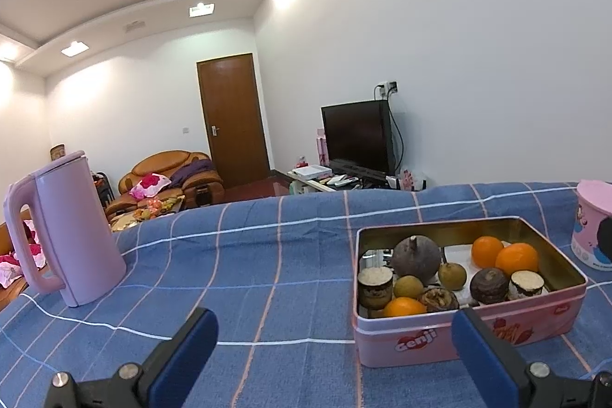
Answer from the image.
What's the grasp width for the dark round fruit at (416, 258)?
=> I'd put it at 49 millimeters.
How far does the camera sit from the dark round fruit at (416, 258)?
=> Roughly 258 millimeters from the viewpoint.
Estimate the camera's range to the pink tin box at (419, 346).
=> Approximately 181 millimeters.
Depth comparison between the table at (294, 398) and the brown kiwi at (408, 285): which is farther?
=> It's the brown kiwi.
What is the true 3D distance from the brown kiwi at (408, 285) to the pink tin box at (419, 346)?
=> Just about 75 millimeters.
